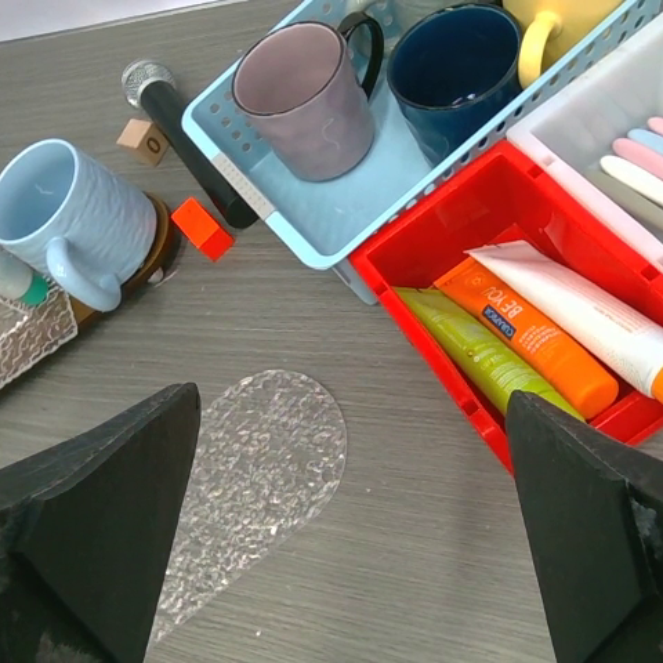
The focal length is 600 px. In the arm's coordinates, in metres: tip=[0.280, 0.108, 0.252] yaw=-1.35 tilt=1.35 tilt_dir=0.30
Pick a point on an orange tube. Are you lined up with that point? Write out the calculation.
Orange tube: pixel (471, 286)
Spot straight below the gripper: (496, 528)
Gap right in the picture ≈ 0.003 m
Gap up in the picture ≈ 0.150 m
Picture right, in the arm's axes = (cos(yaw), sin(yaw)) = (cos(-1.35), sin(-1.35)) = (0.219, -0.976)
Picture up, in the arm's axes = (-sin(yaw), cos(yaw)) = (0.976, 0.219)
Move = gap right × picture right + gap up × picture up = 0.003 × (0.219, -0.976) + 0.150 × (0.976, 0.219) = (0.147, 0.030) m
New position = tip + move = (0.280, 0.108) + (0.147, 0.030) = (0.427, 0.138) m
Distance to move = √(0.147² + 0.030²) = 0.150 m
Lined up (within 0.02 m)? 0.150 ≥ 0.02, so no
